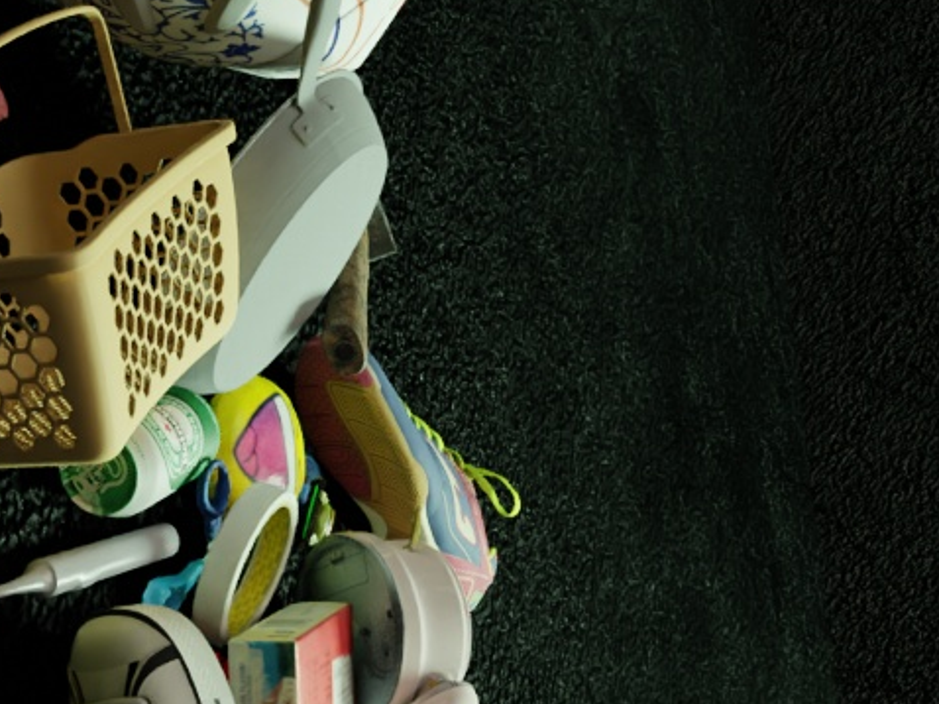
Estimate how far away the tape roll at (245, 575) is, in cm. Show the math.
Edge pixels: (277, 484), (212, 643)
True span parallel to the image plane ≈ 9.4 cm
Span in pixels = sqrt((277 - 212)^2 + (643 - 484)^2) = 172 px
Focal length ≈ 1800 px
Distance from the camera = focal length * true span / span in pixels = 1800 * 9.4 / 172 = 98.4 cm
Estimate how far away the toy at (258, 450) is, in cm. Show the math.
Edge pixels: (260, 375), (281, 487)
True span parallel to the image plane ≈ 6.7 cm
Span in pixels = sqrt((281 - 260)^2 + (487 - 375)^2) = 114 px
Distance from the camera = focal length * true span / span in pixels = 1800 * 6.7 / 114 = 105.8 cm
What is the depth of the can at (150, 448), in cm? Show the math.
Edge pixels: (78, 508), (213, 412)
True span parallel to the image plane ≈ 8.5 cm
Span in pixels = sqrt((213 - 78)^2 + (508 - 412)^2) = 166 px
Distance from the camera = focal length * true span / span in pixels = 1800 * 8.5 / 166 = 92.2 cm
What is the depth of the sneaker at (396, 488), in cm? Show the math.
Edge pixels: (301, 349), (492, 584)
True span parallel to the image plane ≈ 20.2 cm
Span in pixels = sqrt((492 - 301)^2 + (584 - 349)^2) = 303 px
Distance from the camera = focal length * true span / span in pixels = 1800 * 20.2 / 303 = 120.0 cm
